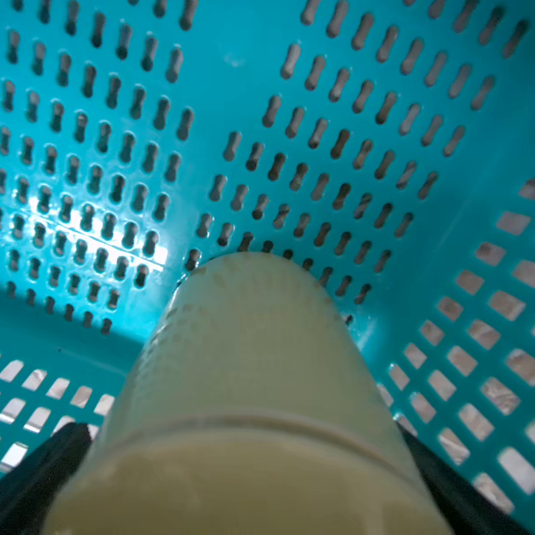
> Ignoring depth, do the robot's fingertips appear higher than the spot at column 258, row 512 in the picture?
Yes
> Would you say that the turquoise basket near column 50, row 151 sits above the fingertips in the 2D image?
Yes
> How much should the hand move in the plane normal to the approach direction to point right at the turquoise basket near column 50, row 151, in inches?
Left 3.0 inches and up 2.8 inches
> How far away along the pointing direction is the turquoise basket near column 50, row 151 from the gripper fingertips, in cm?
6.6 centimeters
